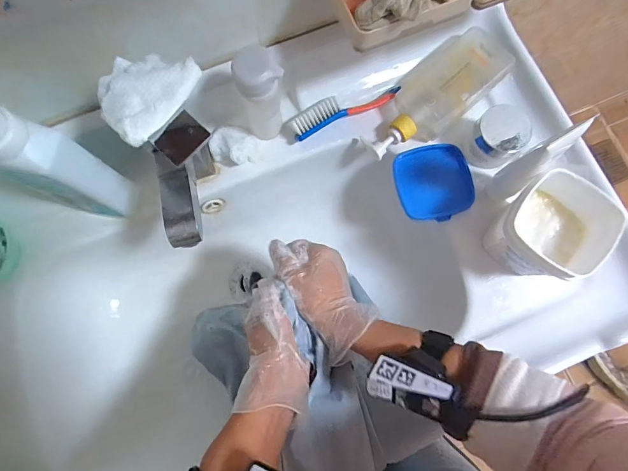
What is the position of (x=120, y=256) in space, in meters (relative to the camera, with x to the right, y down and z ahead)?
(-0.271, 0.030, 0.518)

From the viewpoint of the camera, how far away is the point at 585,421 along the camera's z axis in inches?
10.15

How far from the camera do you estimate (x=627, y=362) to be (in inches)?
49.49

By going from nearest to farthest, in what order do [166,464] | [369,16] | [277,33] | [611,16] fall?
1. [369,16]
2. [277,33]
3. [166,464]
4. [611,16]

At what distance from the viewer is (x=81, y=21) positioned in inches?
12.62

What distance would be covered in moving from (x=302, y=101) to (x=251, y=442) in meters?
0.396

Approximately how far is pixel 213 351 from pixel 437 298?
12.33 inches

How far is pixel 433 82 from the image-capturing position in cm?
46.4

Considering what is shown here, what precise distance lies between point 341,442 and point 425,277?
0.826ft

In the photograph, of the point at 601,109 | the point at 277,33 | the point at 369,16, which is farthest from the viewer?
the point at 601,109

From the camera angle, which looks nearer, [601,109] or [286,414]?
[286,414]

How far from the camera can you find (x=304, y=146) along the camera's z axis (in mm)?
490

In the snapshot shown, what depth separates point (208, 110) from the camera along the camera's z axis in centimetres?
49.8

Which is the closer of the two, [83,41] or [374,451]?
[83,41]

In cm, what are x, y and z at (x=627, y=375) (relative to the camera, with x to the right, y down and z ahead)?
(106.7, 47.5, 125.6)

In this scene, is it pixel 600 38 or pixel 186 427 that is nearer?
pixel 186 427

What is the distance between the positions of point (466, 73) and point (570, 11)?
398 mm

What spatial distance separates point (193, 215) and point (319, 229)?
0.273 metres

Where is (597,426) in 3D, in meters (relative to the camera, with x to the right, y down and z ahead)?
(0.194, 0.131, 0.253)

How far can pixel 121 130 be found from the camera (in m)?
0.297

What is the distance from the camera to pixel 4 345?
1.436ft

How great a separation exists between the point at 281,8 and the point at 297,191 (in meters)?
0.249

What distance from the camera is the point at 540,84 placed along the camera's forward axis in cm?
45.9
